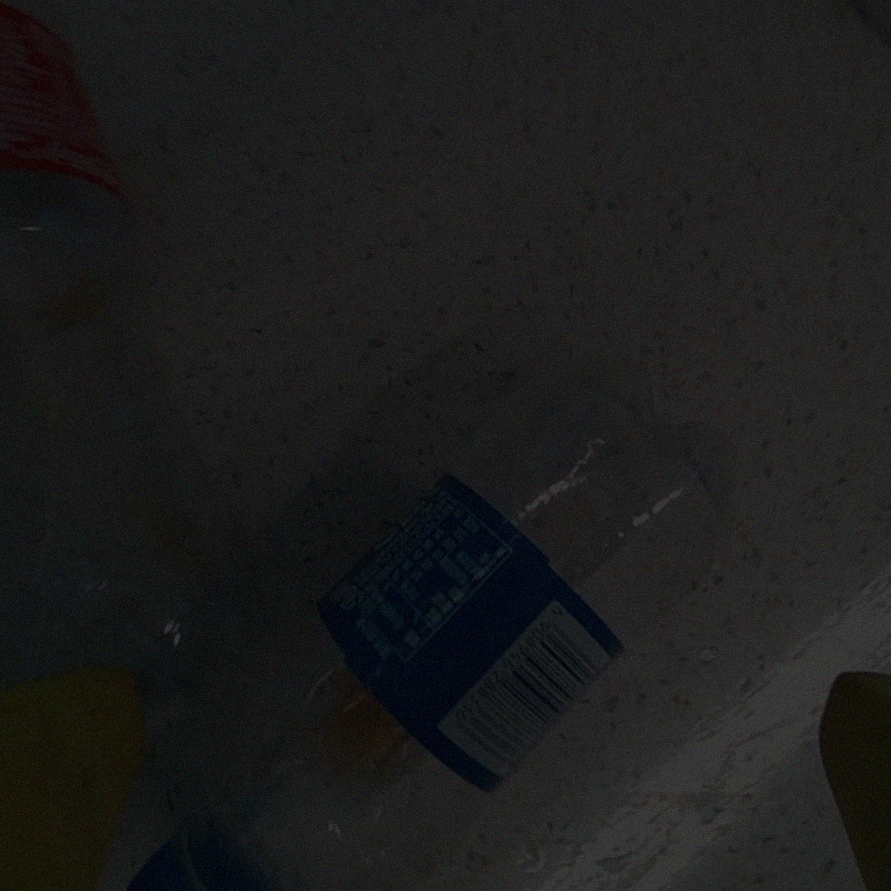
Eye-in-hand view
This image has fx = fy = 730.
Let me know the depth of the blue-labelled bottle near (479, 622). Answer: 138 millimeters
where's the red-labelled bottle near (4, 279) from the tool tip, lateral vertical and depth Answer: left: 103 millimeters, up: 34 millimeters and forward: 84 millimeters
